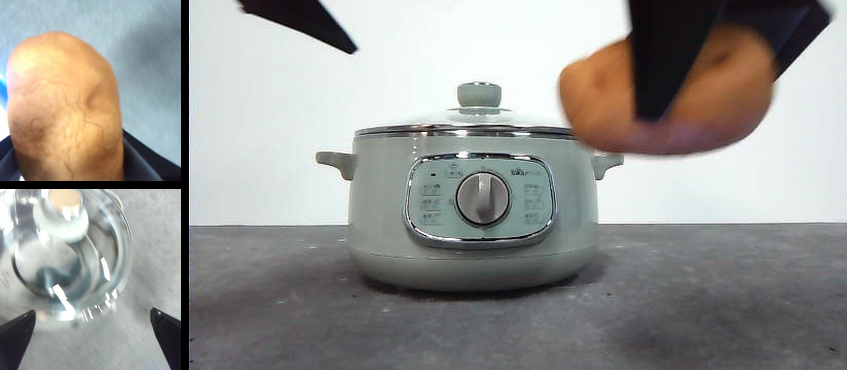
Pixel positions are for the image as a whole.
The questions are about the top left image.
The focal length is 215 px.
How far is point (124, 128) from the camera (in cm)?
25.3
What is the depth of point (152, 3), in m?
0.22
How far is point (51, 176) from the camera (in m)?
0.09
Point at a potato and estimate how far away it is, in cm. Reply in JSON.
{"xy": [65, 128], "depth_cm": 8.2}
